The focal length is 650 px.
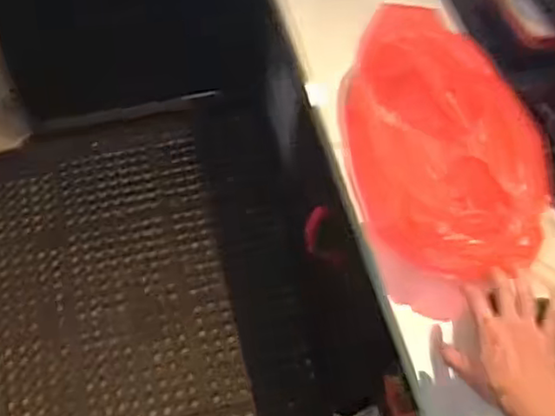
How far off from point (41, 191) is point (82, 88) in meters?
0.320

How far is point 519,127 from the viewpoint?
89.2cm

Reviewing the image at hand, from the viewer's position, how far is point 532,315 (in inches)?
29.15

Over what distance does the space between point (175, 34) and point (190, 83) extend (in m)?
0.134

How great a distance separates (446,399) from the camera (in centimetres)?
83.5

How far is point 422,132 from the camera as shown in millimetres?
970

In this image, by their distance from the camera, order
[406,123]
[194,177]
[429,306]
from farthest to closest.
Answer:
[194,177] → [406,123] → [429,306]

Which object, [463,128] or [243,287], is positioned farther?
[243,287]

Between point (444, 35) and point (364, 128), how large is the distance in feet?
0.573

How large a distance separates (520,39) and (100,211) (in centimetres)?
120.5

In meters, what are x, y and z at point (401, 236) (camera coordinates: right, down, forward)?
(0.175, 0.041, 0.928)

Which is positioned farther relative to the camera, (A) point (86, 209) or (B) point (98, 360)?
(A) point (86, 209)

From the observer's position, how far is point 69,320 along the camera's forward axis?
168.0 cm

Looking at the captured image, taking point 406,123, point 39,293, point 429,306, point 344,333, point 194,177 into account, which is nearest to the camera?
point 429,306

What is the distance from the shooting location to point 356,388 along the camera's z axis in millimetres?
1530

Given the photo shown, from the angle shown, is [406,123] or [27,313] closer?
[406,123]

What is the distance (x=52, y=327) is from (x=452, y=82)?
1.198 meters

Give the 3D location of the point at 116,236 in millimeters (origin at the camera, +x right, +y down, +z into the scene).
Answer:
(-448, 80, 1797)

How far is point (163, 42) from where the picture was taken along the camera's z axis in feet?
5.635

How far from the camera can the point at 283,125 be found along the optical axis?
1.409m

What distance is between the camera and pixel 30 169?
1.815 m

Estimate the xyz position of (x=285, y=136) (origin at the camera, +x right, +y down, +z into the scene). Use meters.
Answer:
(0.017, -0.156, 1.425)

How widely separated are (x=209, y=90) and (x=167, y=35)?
0.600 ft
